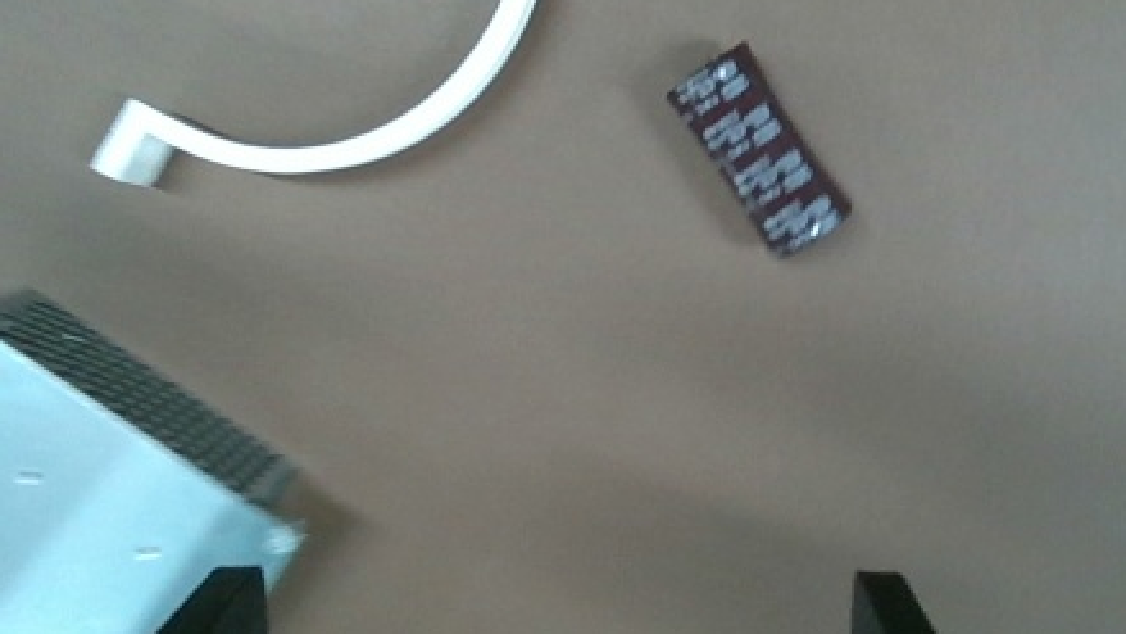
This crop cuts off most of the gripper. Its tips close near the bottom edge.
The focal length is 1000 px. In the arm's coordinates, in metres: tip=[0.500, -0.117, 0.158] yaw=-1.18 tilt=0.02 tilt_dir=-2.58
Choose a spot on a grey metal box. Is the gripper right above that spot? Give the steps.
Grey metal box: pixel (37, 494)
Going straight down, the gripper lands at: (589, 381)
Gap right in the picture ≈ -0.168 m
Gap up in the picture ≈ -0.024 m
Picture right, in the arm's axes = (cos(yaw), sin(yaw)) = (cos(-1.18), sin(-1.18)) = (0.381, -0.925)
Picture up, in the arm's axes = (-sin(yaw), cos(yaw)) = (0.925, 0.381)
Move = gap right × picture right + gap up × picture up = -0.168 × (0.381, -0.925) + (-0.024) × (0.925, 0.381) = (-0.086, 0.146) m
New position = tip + move = (0.500, -0.117) + (-0.086, 0.146) = (0.414, 0.029) m
Length of the move = √((-0.086)² + 0.146²) = 0.169 m
Lined up (within 0.02 m)? 0.169 ≥ 0.02, so no
